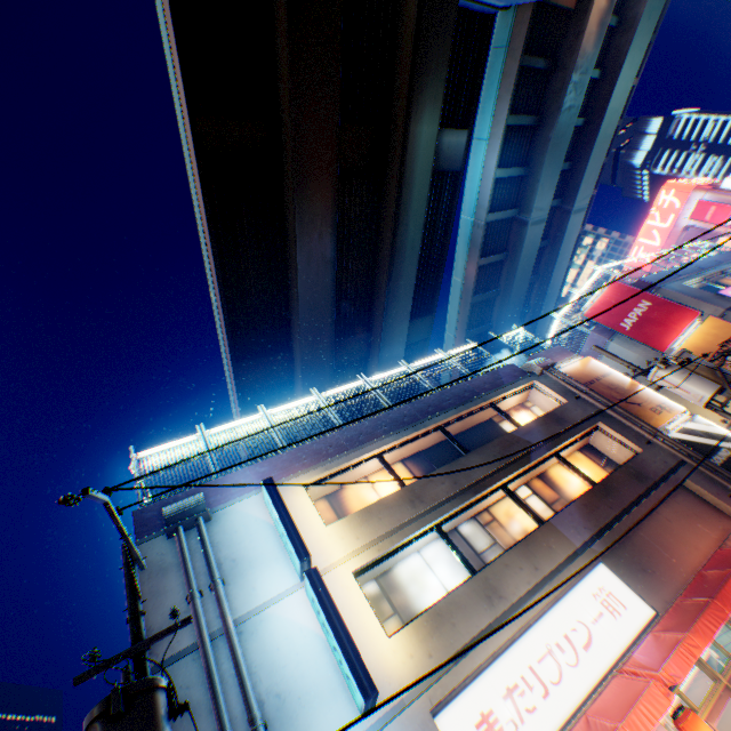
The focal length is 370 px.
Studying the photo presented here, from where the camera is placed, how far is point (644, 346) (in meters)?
18.7

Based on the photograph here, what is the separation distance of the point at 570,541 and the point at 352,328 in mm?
20983

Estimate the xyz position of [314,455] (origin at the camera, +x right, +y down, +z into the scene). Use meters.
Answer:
(-1.67, 2.95, 12.01)

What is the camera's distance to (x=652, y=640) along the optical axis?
26.4 feet

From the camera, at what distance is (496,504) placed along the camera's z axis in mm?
12125

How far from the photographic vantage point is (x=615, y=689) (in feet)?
23.9

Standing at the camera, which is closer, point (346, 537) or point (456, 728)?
point (456, 728)

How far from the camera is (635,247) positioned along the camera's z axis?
201 ft

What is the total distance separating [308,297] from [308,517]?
1549 cm

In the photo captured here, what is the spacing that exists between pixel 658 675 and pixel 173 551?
35.3 ft

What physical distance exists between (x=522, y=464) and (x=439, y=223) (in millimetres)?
20953

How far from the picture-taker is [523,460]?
12.4m

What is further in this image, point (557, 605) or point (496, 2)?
point (496, 2)

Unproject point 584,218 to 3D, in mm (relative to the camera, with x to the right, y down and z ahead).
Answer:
(21188, -14218, 35406)

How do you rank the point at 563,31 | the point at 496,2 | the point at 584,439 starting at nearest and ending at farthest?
the point at 584,439
the point at 496,2
the point at 563,31

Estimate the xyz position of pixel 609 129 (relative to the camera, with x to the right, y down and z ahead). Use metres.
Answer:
(18.69, -18.08, 28.02)

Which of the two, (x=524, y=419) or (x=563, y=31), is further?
(x=563, y=31)

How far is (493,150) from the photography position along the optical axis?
83.7 ft

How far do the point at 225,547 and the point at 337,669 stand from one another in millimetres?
3865

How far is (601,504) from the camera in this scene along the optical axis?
36.7 feet

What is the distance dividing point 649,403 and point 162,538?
18.1 m

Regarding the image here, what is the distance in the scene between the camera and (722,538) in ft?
35.4

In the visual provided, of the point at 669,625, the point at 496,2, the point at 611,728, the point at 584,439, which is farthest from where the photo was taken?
the point at 496,2
